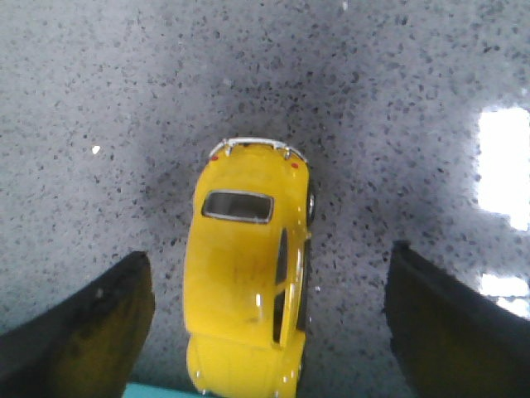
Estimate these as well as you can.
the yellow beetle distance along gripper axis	0.6 in
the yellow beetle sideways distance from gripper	0.2 in left
